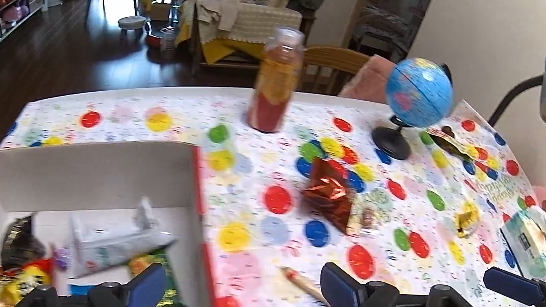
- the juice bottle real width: 65 millimetres
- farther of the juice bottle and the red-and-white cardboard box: The juice bottle
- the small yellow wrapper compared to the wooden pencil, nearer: The wooden pencil
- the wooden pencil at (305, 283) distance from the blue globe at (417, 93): 378 millimetres
